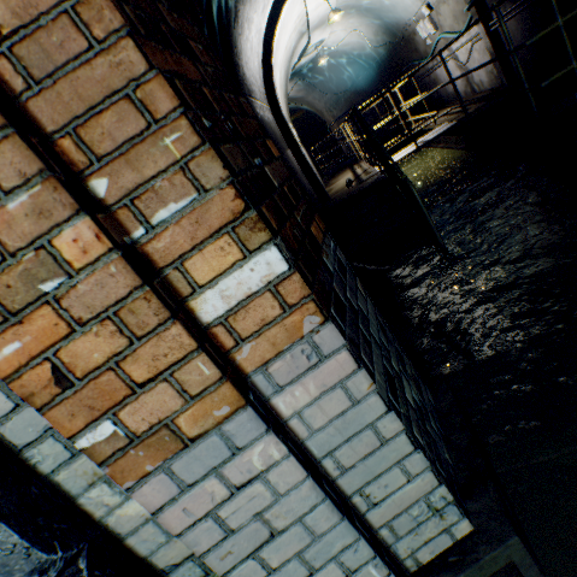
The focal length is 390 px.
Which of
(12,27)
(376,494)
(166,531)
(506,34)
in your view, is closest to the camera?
(12,27)

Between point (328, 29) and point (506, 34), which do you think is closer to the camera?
point (506, 34)

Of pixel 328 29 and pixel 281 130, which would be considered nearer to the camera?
pixel 281 130

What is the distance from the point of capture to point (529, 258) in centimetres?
368

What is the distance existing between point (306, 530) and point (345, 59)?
1665cm

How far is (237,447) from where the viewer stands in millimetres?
990

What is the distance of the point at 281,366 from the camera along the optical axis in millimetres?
1126

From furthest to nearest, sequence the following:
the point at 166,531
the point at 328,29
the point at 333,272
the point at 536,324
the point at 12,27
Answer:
the point at 328,29 > the point at 536,324 > the point at 333,272 > the point at 166,531 > the point at 12,27

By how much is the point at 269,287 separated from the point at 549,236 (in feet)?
12.9

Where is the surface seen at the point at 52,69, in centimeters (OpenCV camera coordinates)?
(-51, -48, 92)

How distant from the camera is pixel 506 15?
20.9 feet

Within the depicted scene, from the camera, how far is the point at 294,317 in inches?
43.2

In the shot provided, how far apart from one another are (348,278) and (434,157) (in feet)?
34.6

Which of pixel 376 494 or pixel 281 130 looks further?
pixel 281 130

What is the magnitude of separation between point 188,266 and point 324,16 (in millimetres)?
12008

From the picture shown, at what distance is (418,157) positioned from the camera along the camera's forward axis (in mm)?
12678

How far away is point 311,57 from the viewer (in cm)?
1399

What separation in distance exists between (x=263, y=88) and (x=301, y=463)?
8.09m

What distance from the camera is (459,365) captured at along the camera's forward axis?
274 centimetres

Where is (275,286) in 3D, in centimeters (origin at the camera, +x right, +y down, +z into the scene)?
(-3, 0, 107)

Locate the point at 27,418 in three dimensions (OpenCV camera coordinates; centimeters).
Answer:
(-64, 32, 102)

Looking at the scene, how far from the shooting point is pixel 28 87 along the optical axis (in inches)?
36.4

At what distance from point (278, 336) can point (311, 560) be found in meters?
0.66
